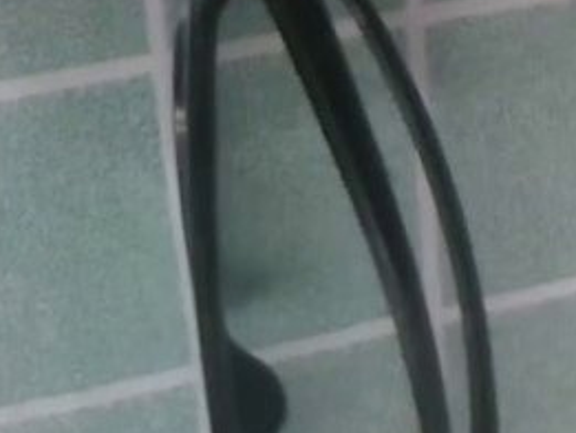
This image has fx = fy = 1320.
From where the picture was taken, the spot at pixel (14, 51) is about 7.2 inches away.
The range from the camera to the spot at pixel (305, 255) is 8.1 inches.
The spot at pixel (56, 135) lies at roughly 7.4 inches from the camera.
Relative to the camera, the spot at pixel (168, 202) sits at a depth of 7.8 inches.
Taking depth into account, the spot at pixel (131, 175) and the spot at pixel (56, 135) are 0.5 inches apart.
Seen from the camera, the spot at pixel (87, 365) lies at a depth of 7.8 inches.
